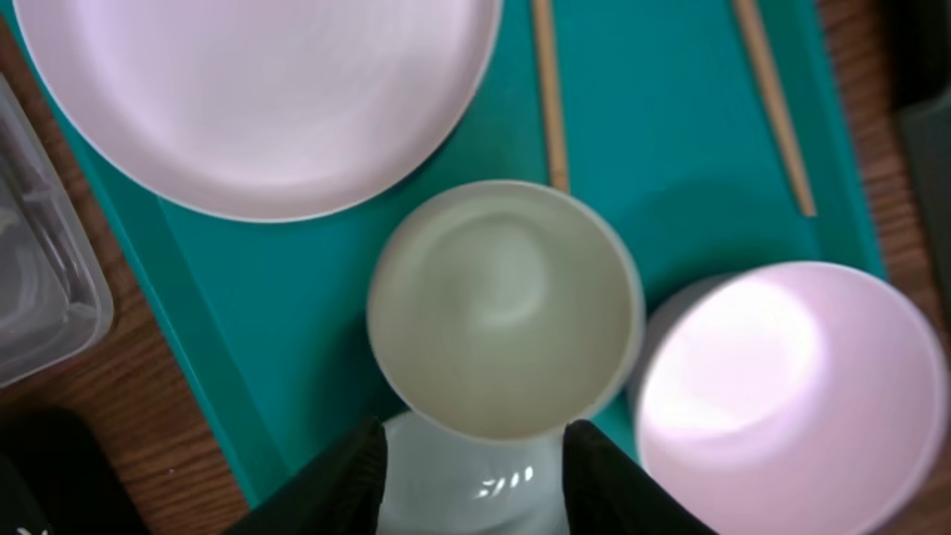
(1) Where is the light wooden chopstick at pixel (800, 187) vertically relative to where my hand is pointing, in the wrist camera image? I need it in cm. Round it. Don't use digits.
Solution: one centimetre up
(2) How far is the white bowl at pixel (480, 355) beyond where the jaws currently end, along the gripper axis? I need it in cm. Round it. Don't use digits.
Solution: five centimetres
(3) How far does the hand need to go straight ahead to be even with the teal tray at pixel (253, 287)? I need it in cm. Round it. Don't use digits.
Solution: thirteen centimetres
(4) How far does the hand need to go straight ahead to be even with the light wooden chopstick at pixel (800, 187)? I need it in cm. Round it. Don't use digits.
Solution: fourteen centimetres
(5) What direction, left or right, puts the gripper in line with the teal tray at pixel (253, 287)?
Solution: left
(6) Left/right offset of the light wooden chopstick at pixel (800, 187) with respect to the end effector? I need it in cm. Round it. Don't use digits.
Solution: fifteen centimetres to the right
